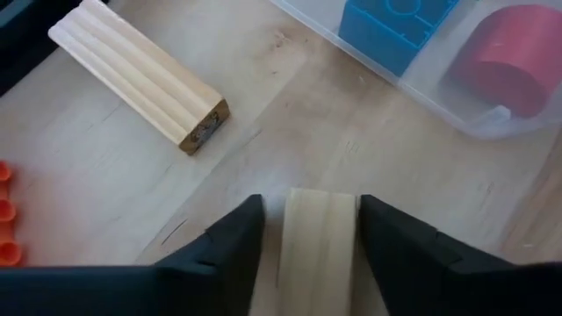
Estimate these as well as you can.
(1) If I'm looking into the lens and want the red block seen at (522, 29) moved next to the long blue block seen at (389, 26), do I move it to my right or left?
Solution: Right.
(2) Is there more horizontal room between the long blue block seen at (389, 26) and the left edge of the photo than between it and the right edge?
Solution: Yes.
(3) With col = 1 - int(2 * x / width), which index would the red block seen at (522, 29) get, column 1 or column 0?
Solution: Column 0.
